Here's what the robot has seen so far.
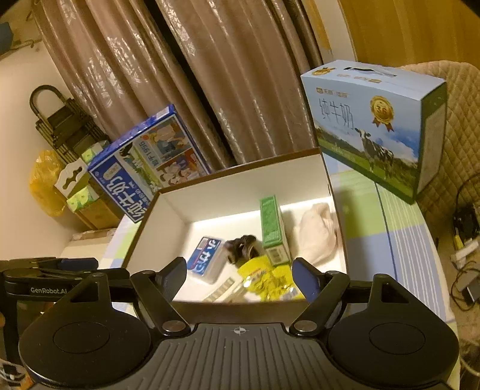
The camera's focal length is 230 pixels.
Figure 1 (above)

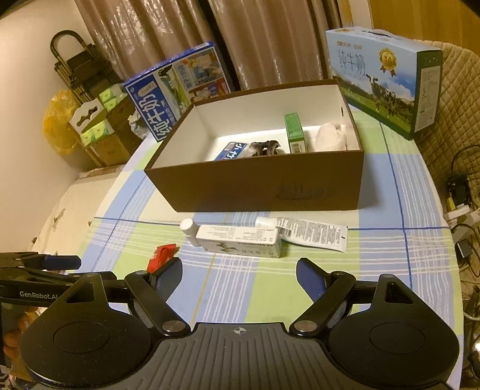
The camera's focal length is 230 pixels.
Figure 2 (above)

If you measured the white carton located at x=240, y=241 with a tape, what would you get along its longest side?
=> Approximately 134 mm
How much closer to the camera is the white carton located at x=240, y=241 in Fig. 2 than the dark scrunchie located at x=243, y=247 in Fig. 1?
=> 62 mm
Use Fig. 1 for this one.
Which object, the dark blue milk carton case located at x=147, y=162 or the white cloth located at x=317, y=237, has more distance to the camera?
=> The dark blue milk carton case
